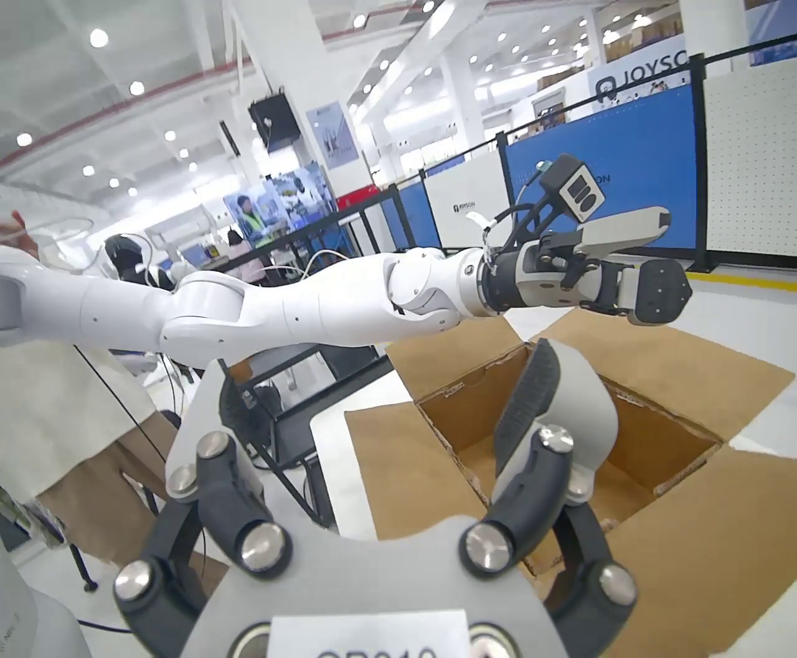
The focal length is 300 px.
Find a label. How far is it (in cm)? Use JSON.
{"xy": [373, 636], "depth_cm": 5.1}
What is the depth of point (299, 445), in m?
0.953
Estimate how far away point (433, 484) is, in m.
0.351
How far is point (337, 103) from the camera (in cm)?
341.8
